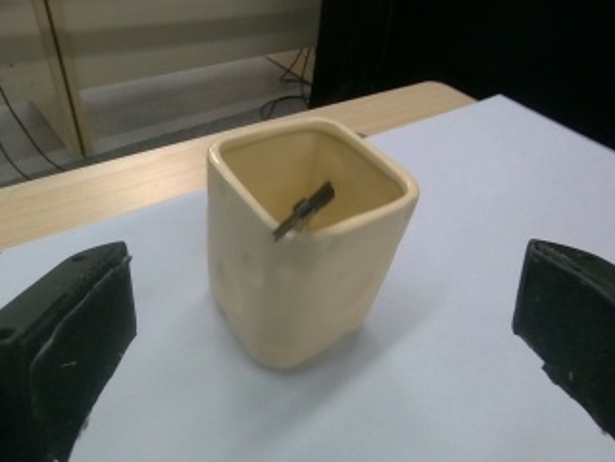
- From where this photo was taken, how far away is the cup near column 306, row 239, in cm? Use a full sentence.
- The distance from the camera to the cup near column 306, row 239 comes out to 16.0 centimeters.
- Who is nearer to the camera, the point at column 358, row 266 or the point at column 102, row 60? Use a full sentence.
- Of the point at column 358, row 266 and the point at column 102, row 60, the shallower in depth is the point at column 358, row 266.
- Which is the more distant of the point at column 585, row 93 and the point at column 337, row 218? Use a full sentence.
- Of the point at column 585, row 93 and the point at column 337, row 218, the more remote from the camera is the point at column 585, row 93.
